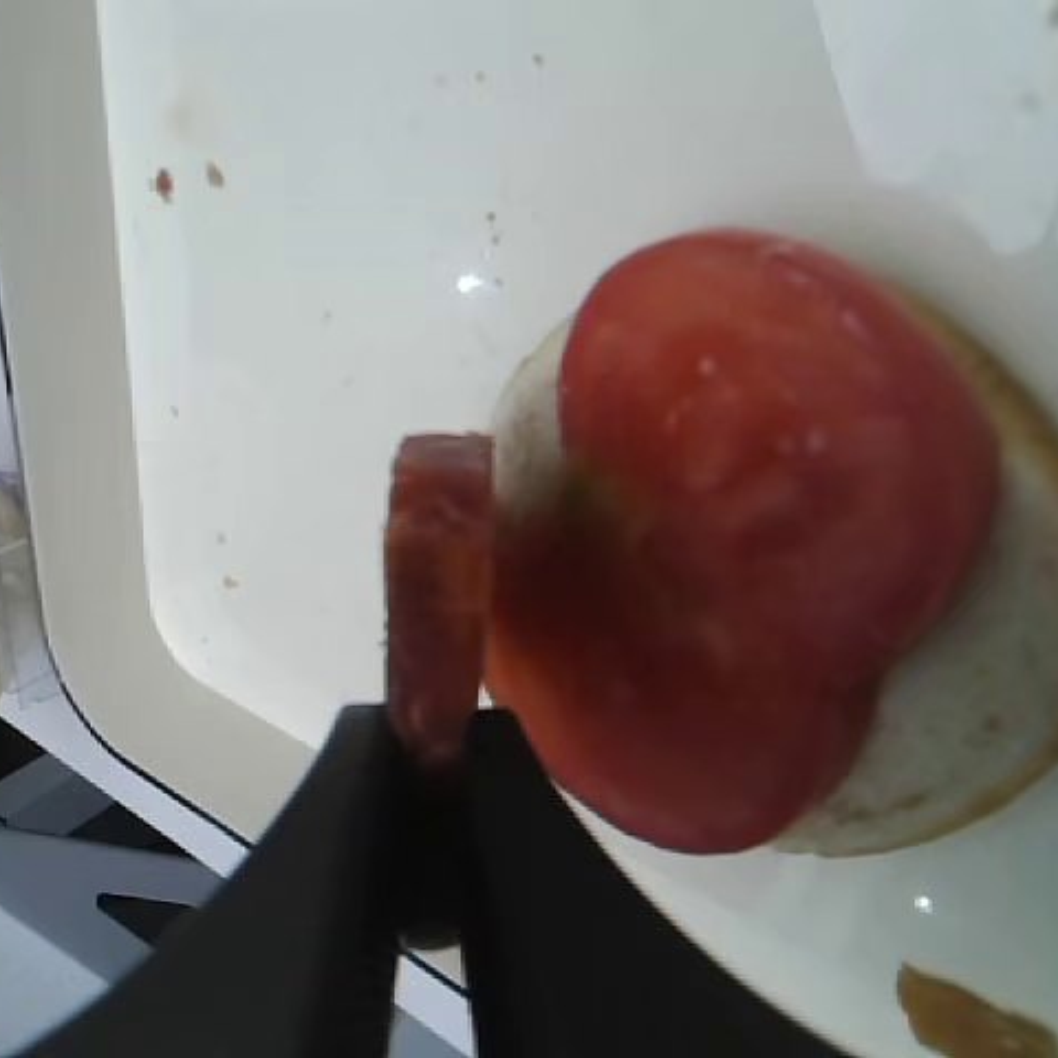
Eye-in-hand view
Toward the tomato slice, the tray seen at [362, 289] must move in the image in this vertical direction: down.
The depth of the meat patty relative to the tray seen at [362, 289], from the camera's perspective: closer.
direction to move the tomato slice to reach the tray seen at [362, 289], left or right: left
